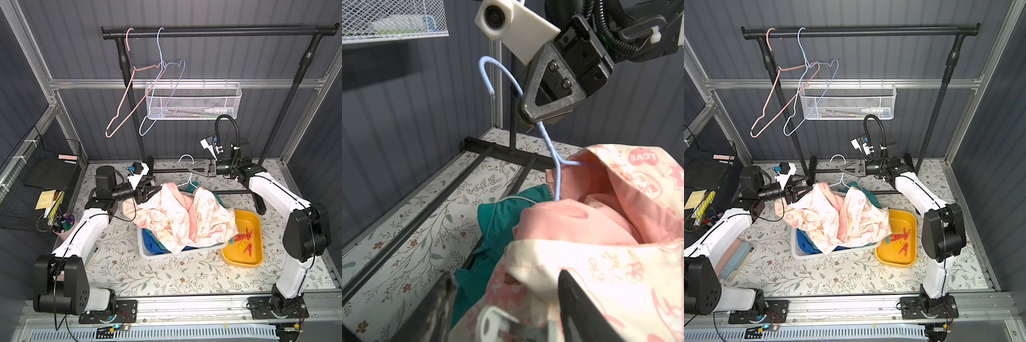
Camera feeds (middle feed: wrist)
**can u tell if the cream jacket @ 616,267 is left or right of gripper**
right

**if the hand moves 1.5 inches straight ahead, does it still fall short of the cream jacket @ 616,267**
no

